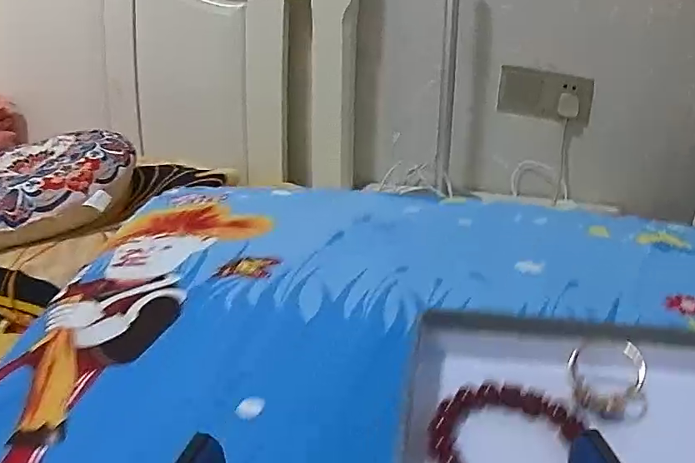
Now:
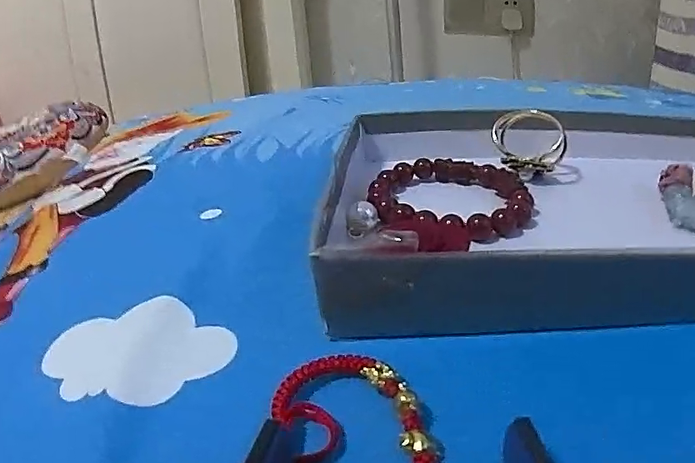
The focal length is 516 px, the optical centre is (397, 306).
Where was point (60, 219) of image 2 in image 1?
[78, 356]
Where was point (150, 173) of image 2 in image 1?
[179, 305]
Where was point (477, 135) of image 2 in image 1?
[547, 349]
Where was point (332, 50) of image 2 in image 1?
[378, 113]
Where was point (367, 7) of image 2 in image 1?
[421, 73]
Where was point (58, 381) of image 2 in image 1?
out of view
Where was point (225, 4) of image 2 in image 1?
[272, 49]
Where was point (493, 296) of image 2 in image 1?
out of view
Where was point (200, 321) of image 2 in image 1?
out of view
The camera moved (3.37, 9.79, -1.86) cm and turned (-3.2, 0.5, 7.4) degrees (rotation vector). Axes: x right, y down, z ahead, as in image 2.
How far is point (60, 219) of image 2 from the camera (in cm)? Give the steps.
Match in image 1: (78, 356)
Lens distortion: too large to triangulate
Depth by eye ≈ 28.7 cm
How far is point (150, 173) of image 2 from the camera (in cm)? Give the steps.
Match in image 1: (179, 305)
Lens distortion: too large to triangulate
Depth by eye ≈ 33.7 cm
